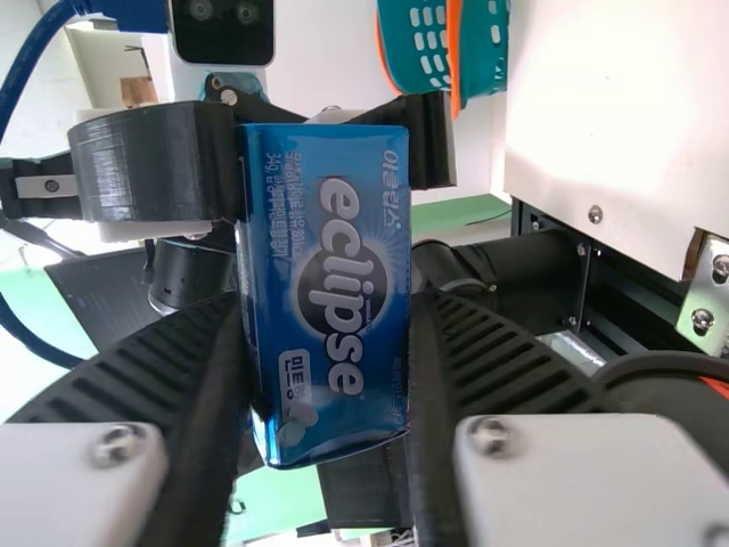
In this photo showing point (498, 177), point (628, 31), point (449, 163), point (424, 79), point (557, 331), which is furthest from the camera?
point (498, 177)

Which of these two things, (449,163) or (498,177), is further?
(498,177)

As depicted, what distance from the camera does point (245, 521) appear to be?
153.2cm

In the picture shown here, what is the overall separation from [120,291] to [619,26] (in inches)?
26.92

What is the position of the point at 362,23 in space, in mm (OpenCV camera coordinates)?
(-4, -394, 702)

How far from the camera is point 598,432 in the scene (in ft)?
0.21

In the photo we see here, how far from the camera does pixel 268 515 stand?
1.54 m

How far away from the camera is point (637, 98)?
300mm

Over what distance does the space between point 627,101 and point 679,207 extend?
0.275 ft

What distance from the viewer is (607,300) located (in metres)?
0.39

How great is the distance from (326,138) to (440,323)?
1.86 inches

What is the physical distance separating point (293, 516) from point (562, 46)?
5.361 feet

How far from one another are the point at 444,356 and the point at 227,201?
5.2cm

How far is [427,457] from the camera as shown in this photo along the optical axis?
65 mm

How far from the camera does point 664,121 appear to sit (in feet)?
0.93

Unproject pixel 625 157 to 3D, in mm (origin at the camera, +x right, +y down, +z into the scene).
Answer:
(188, -83, 319)

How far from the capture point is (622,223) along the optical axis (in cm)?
33.5

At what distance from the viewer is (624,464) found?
58 millimetres

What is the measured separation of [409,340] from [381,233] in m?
0.03

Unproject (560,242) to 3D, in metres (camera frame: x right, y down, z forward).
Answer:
(0.182, -0.029, 0.414)

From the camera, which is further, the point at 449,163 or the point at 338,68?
the point at 338,68

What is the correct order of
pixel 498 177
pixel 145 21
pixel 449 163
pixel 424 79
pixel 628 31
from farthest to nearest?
pixel 498 177
pixel 424 79
pixel 628 31
pixel 145 21
pixel 449 163
